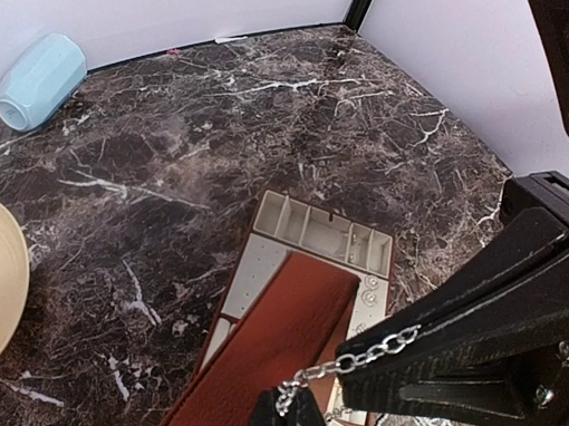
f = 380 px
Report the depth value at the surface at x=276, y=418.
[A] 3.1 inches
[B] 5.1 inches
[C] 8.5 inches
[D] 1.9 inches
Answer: A
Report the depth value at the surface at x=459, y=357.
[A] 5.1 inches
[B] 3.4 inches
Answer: B
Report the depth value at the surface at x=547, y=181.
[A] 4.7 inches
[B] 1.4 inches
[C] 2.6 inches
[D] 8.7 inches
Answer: A
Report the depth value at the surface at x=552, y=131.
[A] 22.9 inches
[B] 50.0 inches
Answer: A
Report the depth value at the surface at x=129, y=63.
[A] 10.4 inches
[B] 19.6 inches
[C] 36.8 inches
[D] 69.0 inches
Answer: B
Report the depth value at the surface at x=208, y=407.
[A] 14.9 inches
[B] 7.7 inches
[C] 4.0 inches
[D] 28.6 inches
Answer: C
